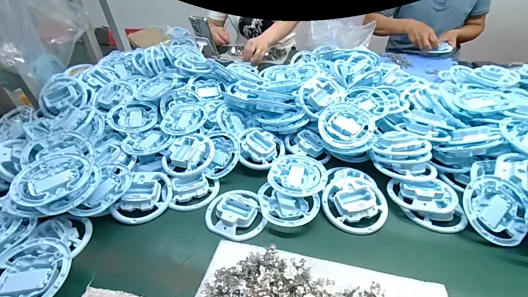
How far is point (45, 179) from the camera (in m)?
0.406
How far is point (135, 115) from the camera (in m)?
0.580
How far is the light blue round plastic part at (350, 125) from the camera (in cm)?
53.9
